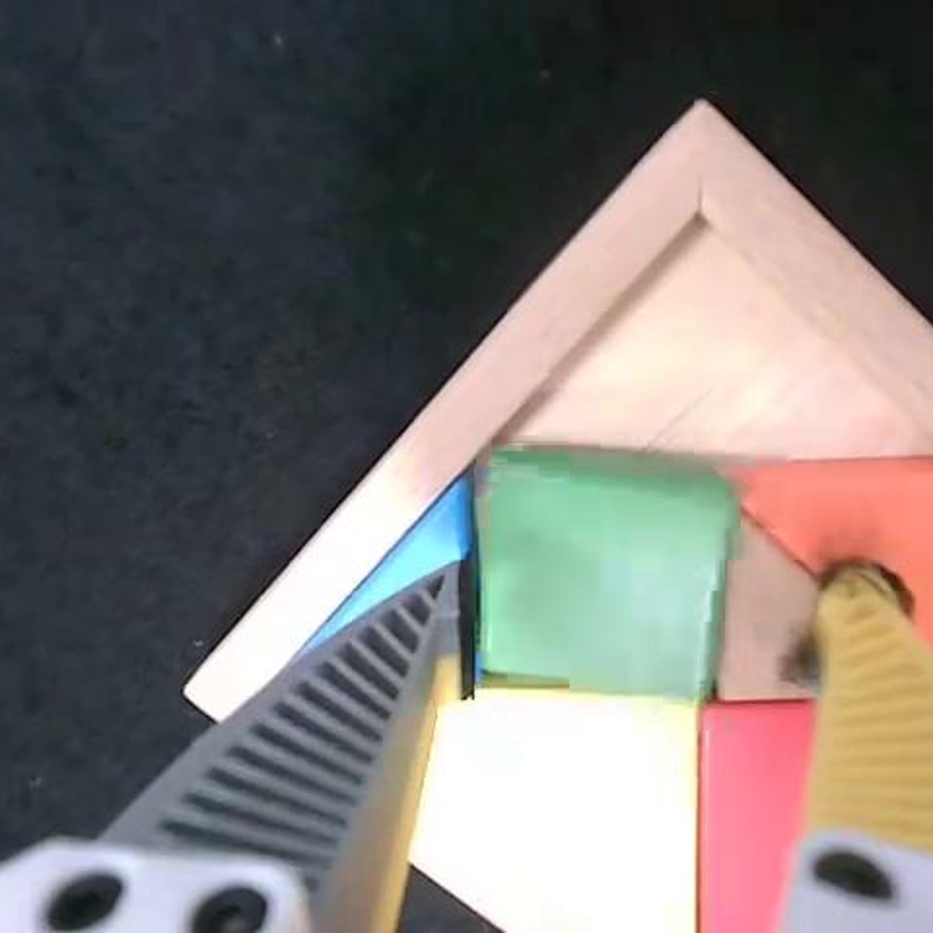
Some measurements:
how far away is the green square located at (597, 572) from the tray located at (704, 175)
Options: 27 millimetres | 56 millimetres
56 millimetres
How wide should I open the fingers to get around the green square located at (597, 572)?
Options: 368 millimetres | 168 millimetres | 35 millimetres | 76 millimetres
35 millimetres
